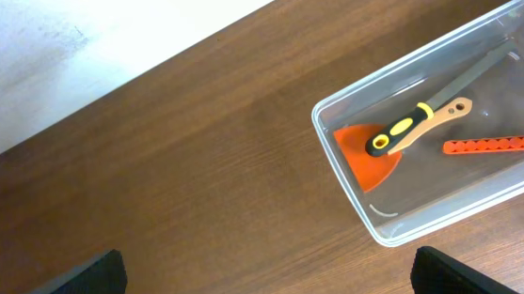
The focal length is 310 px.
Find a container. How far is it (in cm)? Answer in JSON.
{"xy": [442, 187], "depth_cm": 41.4}
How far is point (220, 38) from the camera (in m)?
0.53
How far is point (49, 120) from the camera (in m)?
0.57
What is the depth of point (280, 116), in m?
0.48
